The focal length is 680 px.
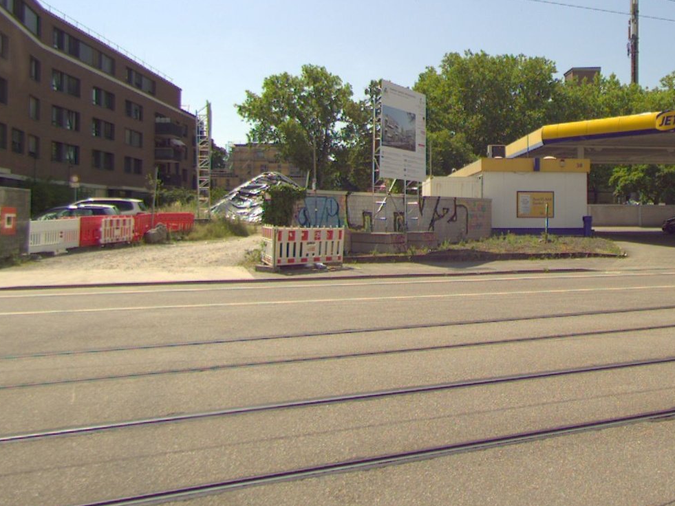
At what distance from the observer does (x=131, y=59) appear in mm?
77007

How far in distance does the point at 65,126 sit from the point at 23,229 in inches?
1760

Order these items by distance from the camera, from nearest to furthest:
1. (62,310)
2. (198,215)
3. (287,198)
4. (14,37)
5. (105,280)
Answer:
1. (62,310)
2. (105,280)
3. (287,198)
4. (198,215)
5. (14,37)

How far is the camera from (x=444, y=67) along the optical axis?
72.4 meters

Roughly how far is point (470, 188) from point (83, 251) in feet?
55.8

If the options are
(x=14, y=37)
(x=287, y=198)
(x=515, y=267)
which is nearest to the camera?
(x=515, y=267)

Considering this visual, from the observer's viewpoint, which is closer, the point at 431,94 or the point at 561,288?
the point at 561,288

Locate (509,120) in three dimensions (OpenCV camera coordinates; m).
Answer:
(17.92, -13.16, 68.01)

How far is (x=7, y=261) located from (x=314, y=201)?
808 cm

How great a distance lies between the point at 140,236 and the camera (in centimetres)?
2797

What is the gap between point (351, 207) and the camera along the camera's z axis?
73.2 ft

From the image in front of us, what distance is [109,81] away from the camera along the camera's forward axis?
7178 cm

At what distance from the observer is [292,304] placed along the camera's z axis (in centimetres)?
1069

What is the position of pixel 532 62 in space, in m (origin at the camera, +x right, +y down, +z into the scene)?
(20.91, -19.53, 69.25)

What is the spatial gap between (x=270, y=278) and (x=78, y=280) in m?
4.02

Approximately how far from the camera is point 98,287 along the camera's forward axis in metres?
14.4

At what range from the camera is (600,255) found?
2110 cm

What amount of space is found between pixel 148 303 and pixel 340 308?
3.01 metres

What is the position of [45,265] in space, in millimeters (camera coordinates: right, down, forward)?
(-7042, 240, 18102)

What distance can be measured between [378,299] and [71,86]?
6069 centimetres

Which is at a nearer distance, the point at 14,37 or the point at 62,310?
the point at 62,310

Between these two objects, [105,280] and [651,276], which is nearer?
[651,276]

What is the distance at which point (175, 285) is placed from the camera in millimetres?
14506
